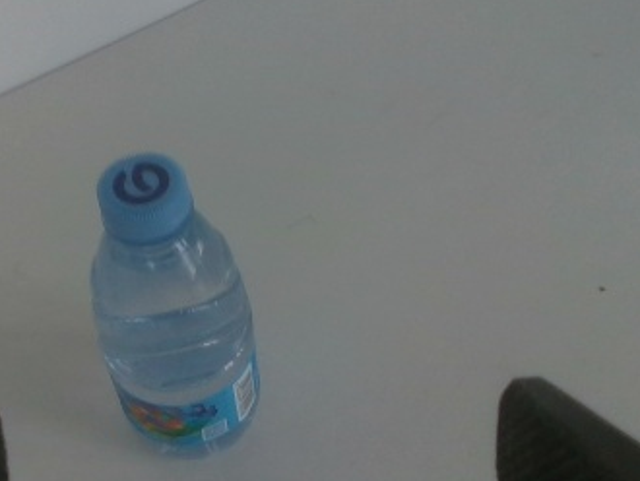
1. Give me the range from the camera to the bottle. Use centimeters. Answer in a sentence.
From where the picture was taken, the bottle is about 32.6 cm away.
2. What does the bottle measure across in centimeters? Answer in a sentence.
A grasp on the bottle requires a jaw opening of about 6.2 cm.
